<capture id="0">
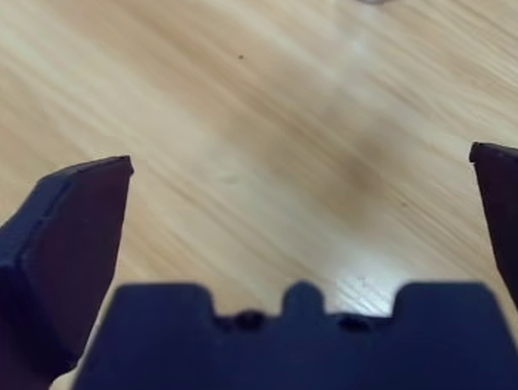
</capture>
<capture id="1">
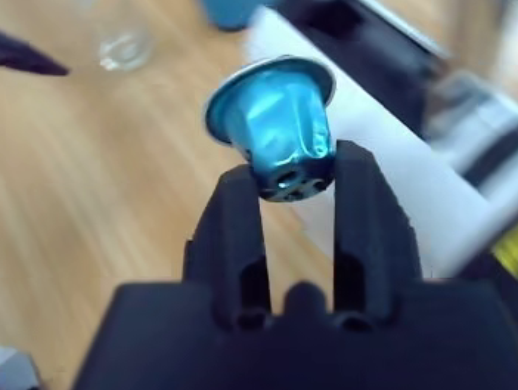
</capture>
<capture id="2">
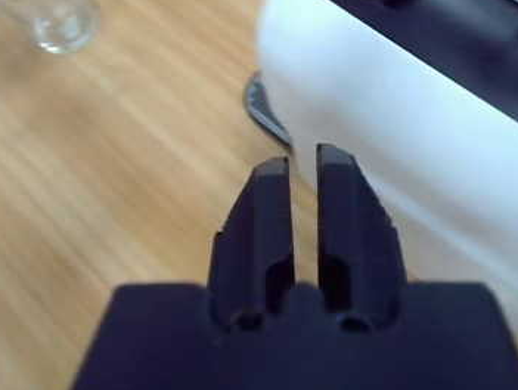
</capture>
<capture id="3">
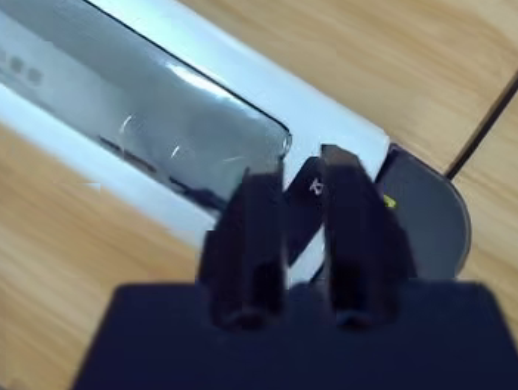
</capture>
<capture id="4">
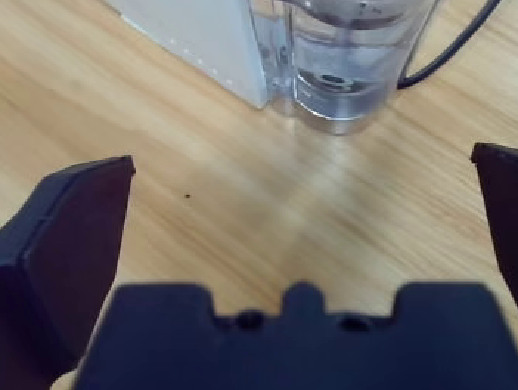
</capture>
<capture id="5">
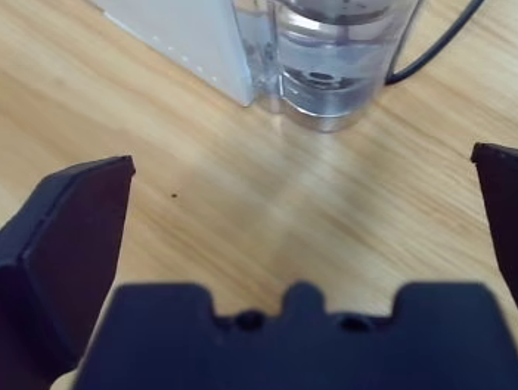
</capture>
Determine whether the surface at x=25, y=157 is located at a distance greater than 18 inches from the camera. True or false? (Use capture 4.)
False
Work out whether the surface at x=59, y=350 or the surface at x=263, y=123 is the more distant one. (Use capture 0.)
The surface at x=263, y=123
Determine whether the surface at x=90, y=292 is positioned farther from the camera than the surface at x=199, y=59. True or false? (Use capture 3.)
True
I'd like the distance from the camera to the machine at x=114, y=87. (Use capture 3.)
7.6 inches
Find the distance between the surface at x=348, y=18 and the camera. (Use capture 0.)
12.5 inches
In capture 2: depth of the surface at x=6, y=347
15.6 inches
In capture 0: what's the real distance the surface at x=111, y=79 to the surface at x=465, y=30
10.4 inches
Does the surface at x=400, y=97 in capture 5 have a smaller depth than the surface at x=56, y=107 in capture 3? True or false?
False
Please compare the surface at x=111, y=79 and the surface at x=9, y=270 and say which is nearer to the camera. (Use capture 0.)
The surface at x=9, y=270
